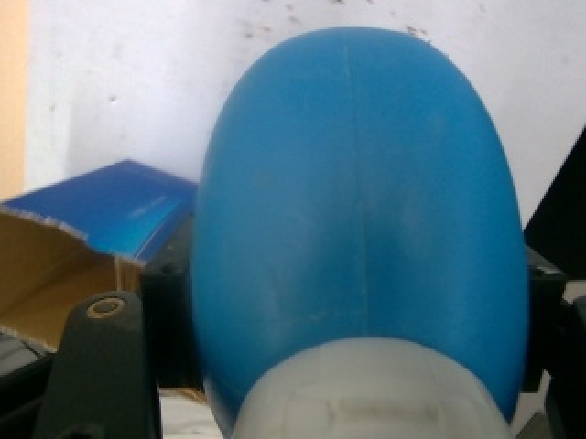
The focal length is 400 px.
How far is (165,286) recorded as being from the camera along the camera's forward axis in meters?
0.08

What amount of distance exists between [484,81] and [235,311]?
0.34m

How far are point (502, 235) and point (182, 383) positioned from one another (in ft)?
0.23

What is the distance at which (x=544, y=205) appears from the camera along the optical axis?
448mm

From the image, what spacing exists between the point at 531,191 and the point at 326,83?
0.35 metres

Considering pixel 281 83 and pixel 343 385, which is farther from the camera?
pixel 281 83

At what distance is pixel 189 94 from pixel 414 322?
356 millimetres

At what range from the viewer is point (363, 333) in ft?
0.21

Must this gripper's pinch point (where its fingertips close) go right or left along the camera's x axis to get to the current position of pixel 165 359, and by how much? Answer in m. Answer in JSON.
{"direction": "left", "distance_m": 0.036}

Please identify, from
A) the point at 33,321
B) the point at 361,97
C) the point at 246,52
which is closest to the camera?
the point at 361,97

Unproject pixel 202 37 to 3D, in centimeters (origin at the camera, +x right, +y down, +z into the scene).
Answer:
(-8.0, -16.2, 35.2)

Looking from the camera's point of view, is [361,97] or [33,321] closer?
[361,97]

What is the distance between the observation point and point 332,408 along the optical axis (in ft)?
0.16

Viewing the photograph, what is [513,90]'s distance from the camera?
327 mm

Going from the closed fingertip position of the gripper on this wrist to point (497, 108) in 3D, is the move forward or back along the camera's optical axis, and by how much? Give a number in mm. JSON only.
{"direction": "forward", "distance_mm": 220}

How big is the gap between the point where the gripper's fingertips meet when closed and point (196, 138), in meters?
0.30

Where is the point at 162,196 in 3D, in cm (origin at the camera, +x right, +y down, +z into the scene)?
(-11.5, -2.0, 35.1)

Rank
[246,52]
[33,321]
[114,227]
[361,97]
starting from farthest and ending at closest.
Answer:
[246,52], [33,321], [114,227], [361,97]

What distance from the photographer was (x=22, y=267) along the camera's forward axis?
31.0 centimetres

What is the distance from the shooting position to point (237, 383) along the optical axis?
6.8 centimetres

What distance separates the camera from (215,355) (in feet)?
0.23

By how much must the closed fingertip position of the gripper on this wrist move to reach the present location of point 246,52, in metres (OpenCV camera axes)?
(-0.051, -0.155, 0.237)

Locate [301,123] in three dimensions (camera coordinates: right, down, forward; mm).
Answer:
(2, -18, 73)

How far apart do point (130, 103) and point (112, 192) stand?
0.344ft

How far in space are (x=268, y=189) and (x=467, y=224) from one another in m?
0.04

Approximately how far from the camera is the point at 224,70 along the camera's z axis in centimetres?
35.9
